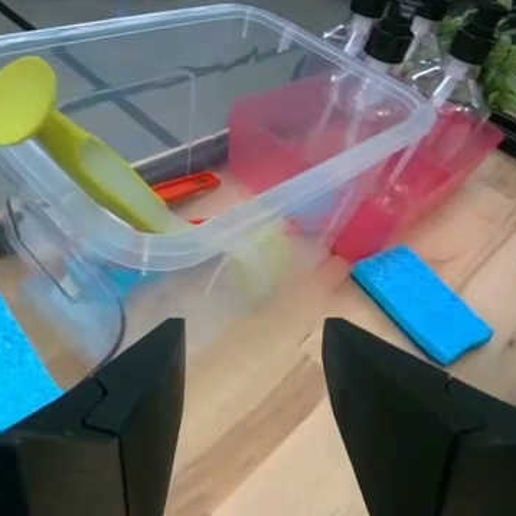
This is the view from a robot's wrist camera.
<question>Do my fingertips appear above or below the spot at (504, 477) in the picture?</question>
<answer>above</answer>
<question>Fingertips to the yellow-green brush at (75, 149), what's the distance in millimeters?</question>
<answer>98 millimeters</answer>
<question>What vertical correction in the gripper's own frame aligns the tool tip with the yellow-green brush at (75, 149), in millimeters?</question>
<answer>up: 37 millimeters</answer>
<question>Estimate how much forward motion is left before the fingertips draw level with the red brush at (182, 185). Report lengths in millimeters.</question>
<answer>320 millimeters</answer>
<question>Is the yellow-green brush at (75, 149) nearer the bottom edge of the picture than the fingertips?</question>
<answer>no</answer>
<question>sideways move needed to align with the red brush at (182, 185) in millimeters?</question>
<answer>left: 41 millimeters</answer>
